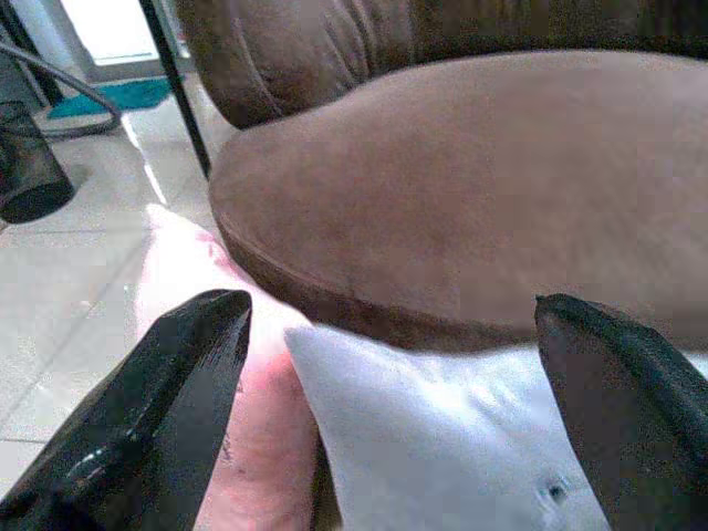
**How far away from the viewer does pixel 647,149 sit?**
37.4 centimeters

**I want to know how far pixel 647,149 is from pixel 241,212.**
37.1 centimeters

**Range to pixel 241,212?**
45.6 centimeters

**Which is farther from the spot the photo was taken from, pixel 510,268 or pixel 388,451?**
Pixel 510,268

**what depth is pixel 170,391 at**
6.4 centimeters

